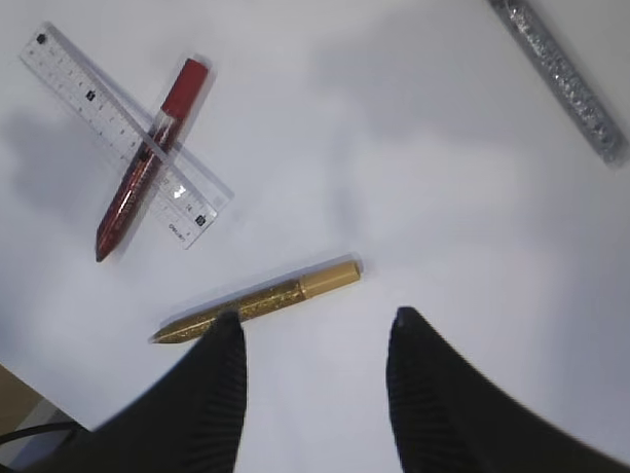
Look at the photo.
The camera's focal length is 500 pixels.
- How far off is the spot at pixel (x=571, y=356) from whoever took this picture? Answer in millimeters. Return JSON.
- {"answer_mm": 270}
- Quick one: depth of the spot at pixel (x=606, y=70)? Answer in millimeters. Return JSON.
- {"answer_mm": 247}
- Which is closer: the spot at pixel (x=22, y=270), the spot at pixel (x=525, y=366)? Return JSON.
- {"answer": "spot at pixel (x=525, y=366)"}
